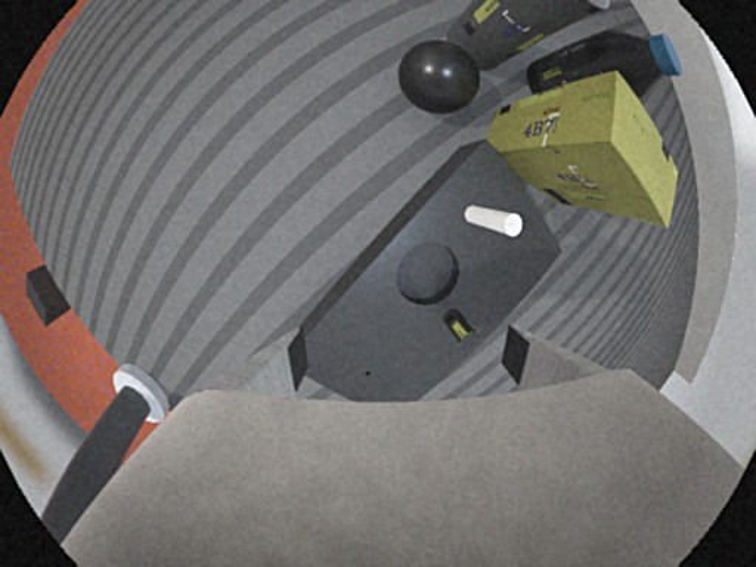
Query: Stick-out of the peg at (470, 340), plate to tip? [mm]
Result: 33 millimetres
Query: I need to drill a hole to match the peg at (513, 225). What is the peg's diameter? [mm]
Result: 11 millimetres
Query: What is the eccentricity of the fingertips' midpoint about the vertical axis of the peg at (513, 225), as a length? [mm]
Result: 75 millimetres
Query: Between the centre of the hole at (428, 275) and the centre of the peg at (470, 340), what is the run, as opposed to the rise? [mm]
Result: 39 millimetres
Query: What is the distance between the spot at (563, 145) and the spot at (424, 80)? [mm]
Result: 87 millimetres
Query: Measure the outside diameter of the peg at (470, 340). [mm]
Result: 14 millimetres
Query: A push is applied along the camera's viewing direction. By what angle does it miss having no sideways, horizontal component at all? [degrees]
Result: 22 deg
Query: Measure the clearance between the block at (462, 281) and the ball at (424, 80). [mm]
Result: 25 millimetres
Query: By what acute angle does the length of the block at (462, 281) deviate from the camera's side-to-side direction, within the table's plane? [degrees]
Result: 48 deg
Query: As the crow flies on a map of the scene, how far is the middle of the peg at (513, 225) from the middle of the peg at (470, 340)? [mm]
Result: 75 millimetres
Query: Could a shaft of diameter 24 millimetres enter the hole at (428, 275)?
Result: yes
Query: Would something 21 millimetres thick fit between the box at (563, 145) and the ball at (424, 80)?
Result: yes
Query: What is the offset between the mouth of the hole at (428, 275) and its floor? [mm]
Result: 12 millimetres
